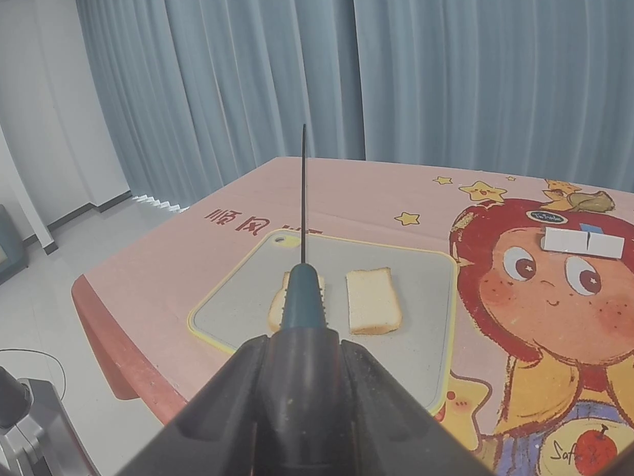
### Looking at the bread slice seen at (373, 303), how wide is it? No need to be exact. Answer in a sentence.
The real width of the bread slice seen at (373, 303) is roughly 2 inches.

